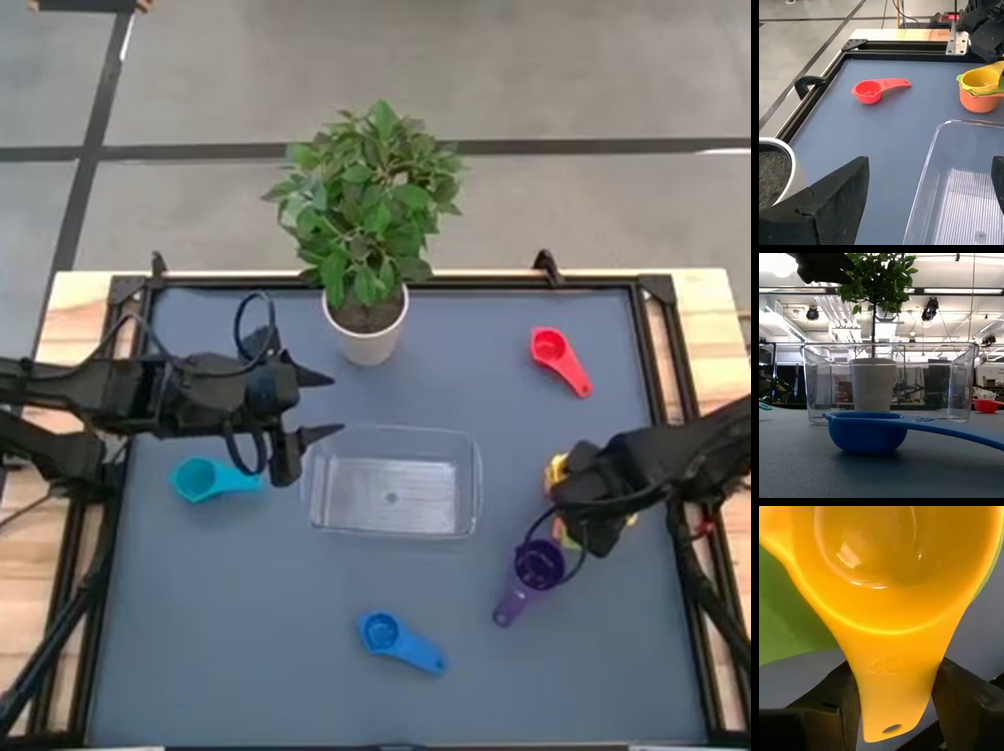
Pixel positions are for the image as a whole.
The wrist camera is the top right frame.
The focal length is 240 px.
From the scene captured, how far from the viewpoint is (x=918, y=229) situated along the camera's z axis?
0.332 m

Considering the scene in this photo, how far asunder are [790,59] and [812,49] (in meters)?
0.241

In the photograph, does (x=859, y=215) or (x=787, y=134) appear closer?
(x=859, y=215)

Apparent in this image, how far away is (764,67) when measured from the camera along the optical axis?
2.526 m

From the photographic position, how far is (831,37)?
9.085 feet

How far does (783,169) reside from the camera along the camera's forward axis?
1.017ft

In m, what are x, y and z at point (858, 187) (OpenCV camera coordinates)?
(-0.008, 0.024, 0.091)

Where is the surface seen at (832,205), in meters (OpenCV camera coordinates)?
(-0.014, 0.023, 0.070)

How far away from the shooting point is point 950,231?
0.320 metres

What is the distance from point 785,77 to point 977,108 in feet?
7.210

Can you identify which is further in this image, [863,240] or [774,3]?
[774,3]

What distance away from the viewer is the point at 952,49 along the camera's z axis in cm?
60.7

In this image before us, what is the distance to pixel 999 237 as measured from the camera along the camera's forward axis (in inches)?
11.86

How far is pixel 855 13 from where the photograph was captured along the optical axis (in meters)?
3.106

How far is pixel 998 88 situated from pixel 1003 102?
7.4 cm

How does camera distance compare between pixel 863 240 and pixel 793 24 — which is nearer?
pixel 863 240

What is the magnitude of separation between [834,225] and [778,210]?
0.054ft
